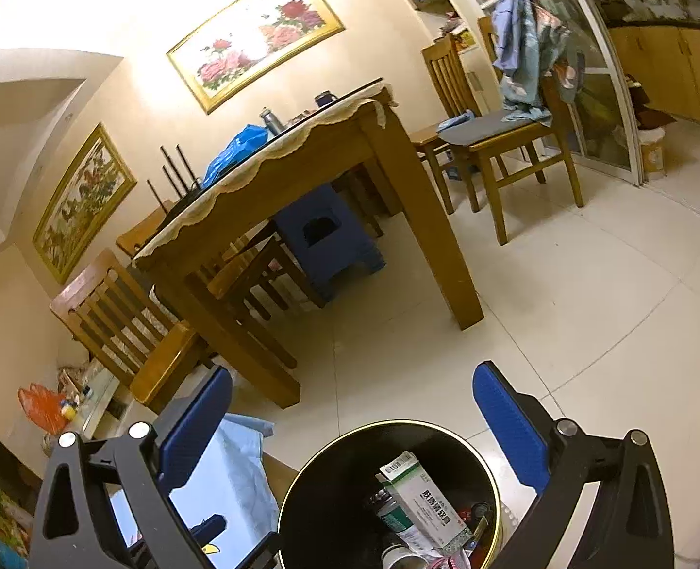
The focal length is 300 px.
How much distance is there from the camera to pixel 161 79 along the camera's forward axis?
1535mm

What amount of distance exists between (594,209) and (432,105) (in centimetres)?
144.7

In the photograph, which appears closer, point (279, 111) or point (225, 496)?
point (225, 496)

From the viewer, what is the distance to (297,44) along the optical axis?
5.140ft

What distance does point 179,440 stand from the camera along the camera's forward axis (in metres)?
0.07

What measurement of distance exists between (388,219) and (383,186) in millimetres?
217

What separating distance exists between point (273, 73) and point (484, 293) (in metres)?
1.95

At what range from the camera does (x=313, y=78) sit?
1718 mm

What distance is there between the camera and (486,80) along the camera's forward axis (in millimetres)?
1407

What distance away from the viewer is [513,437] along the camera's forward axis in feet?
0.24

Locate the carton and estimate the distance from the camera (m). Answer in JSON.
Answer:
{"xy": [425, 497], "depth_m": 0.306}

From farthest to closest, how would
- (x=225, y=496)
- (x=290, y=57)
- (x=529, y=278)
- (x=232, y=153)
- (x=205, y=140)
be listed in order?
(x=205, y=140) > (x=290, y=57) > (x=232, y=153) > (x=529, y=278) > (x=225, y=496)

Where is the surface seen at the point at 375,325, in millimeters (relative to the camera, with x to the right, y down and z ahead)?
(99, 161, 1179)

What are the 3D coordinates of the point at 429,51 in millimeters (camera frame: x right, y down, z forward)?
(475, -1387, 1333)

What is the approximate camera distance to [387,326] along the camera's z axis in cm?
112.8

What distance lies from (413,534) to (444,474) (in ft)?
0.32

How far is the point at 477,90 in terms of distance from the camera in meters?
1.56

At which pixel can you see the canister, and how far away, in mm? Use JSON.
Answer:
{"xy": [395, 517], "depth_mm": 302}

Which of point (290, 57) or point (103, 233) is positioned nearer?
point (290, 57)
